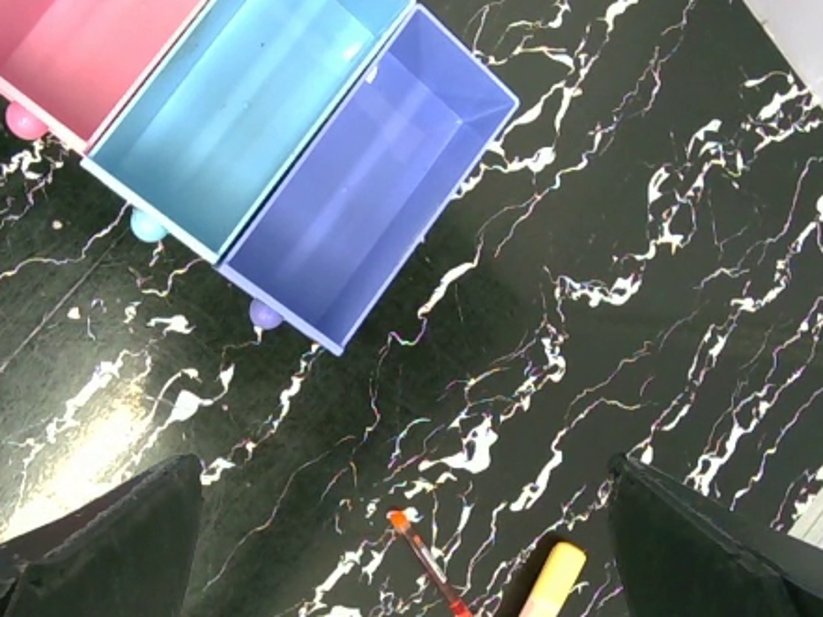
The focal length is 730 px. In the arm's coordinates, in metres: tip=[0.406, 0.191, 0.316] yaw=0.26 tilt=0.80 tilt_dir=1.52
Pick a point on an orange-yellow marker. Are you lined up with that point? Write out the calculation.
Orange-yellow marker: at (558, 576)
Where the gripper would land if lowered straight down: (254, 349)
Error right in the image ≈ 0.197 m
Error up in the image ≈ -0.162 m
Image right, in the arm's axes = (cos(yaw), sin(yaw)) = (cos(0.26), sin(0.26)) = (0.966, 0.257)
Image up, in the arm's axes = (-sin(yaw), cos(yaw)) = (-0.257, 0.966)
Move = error right * image right + error up * image up = 0.197 * (0.966, 0.257) + (-0.162) * (-0.257, 0.966) = (0.232, -0.106) m
Target = tip + move = (0.406, 0.191) + (0.232, -0.106) = (0.638, 0.085) m
Length of the move = sqrt(0.232^2 + (-0.106)^2) = 0.255 m
Lined up (within 0.02 m)? 0.255 >= 0.02, so no
